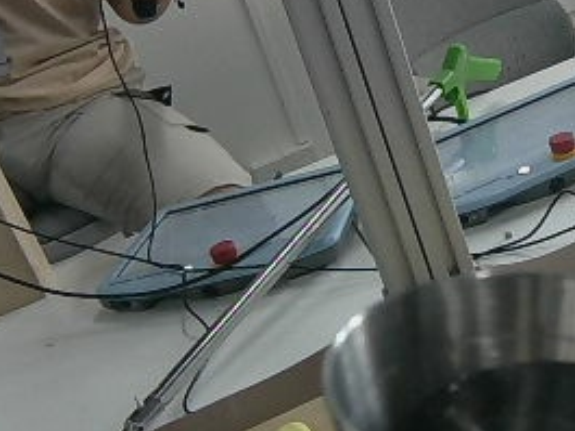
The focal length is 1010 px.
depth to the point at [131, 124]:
5 ft
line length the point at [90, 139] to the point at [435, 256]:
3 ft
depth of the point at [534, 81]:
4 ft
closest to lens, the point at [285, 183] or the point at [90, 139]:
the point at [285, 183]
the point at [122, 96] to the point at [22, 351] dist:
2 ft
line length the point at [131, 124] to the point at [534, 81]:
2 ft
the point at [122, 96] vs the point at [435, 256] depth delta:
3 ft
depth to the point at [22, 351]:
4 ft
